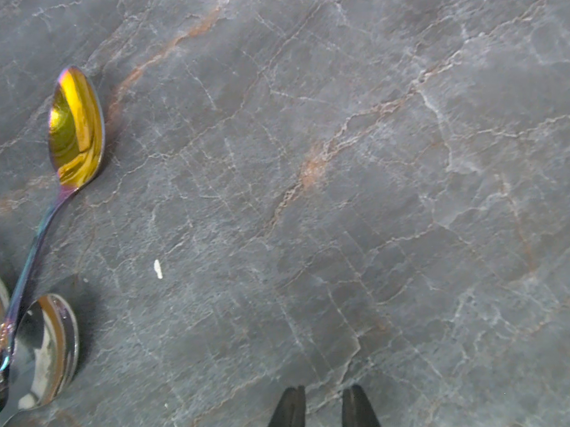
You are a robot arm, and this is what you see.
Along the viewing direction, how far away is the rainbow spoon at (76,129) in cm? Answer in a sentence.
The camera sees the rainbow spoon at (76,129) at a depth of 16.3 centimeters.

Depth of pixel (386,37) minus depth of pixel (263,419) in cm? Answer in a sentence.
Measured from the camera, pixel (386,37) sits behind pixel (263,419) by 2.4 centimeters.

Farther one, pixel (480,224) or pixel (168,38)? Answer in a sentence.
Of pixel (480,224) and pixel (168,38), the camera is farther from pixel (168,38).

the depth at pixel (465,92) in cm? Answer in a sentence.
In camera coordinates, pixel (465,92) has a depth of 13.7 centimeters.

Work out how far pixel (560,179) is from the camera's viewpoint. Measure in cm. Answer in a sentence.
Pixel (560,179) has a depth from the camera of 12.0 centimeters.

